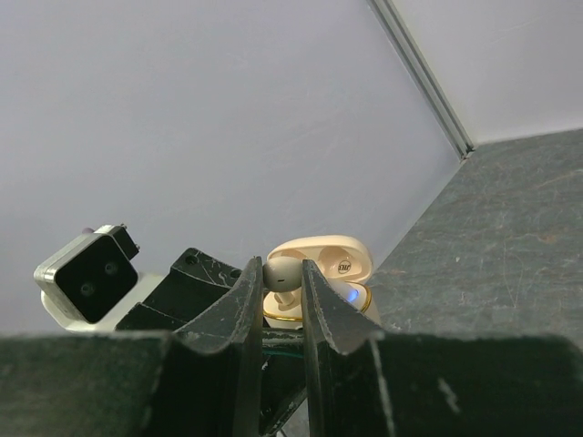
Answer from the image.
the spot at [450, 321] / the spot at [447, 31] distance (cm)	56
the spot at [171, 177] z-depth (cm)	60
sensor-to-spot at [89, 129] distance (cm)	55
